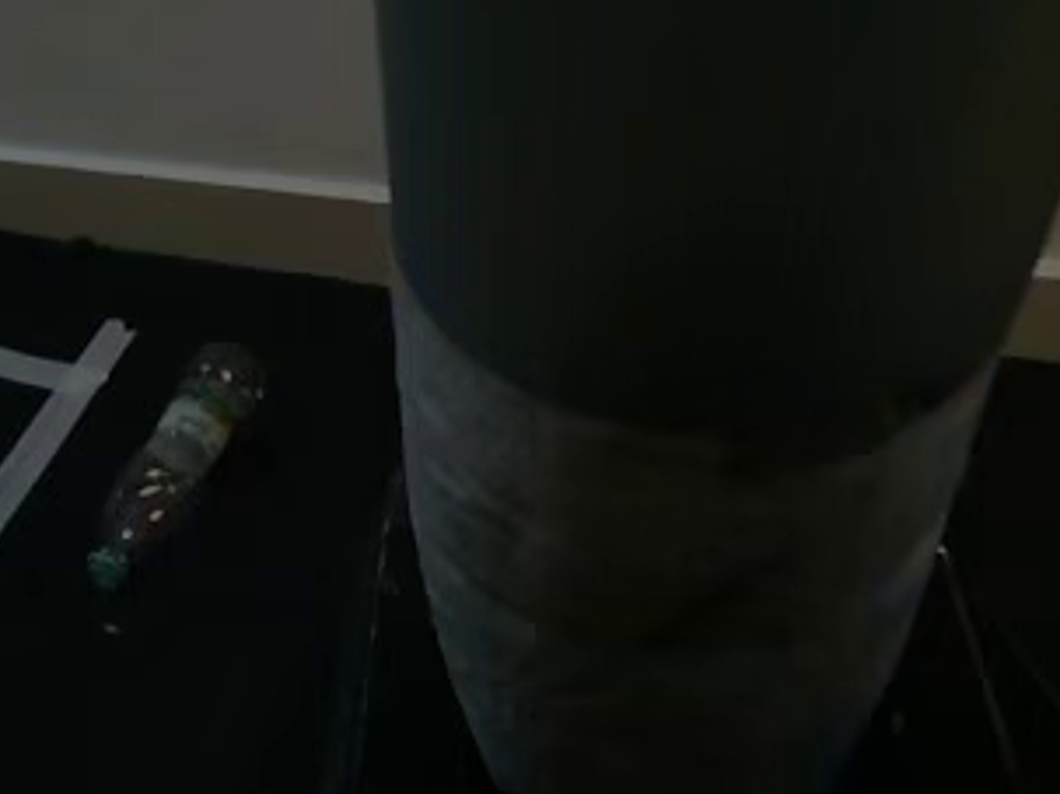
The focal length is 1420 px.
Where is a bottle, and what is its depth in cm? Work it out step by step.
Location: (169, 463)
Edges: (93, 581), (246, 351)
Size in pixels = sqrt((246 - 93)^2 + (581 - 351)^2) = 276 px
Real size: about 17.5 cm
Depth = focal length * real size / size in pixels = 1420 * 17.5 / 276 = 90.0 cm
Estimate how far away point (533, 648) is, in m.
0.062
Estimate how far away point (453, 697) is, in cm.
6.6
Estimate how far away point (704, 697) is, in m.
0.061
